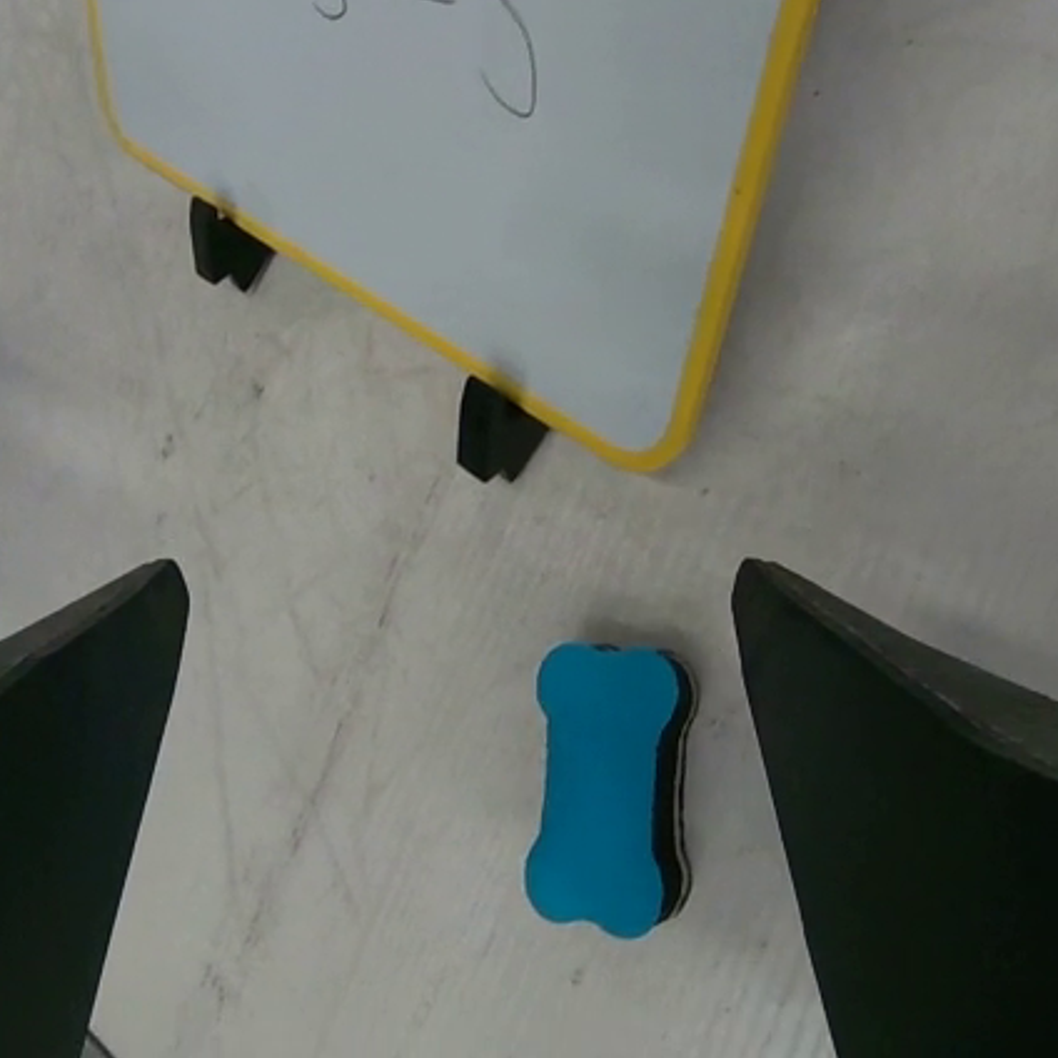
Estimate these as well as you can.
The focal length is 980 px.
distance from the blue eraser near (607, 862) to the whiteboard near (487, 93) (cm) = 19.7
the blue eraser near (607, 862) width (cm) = 3.5
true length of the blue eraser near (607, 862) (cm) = 6.9
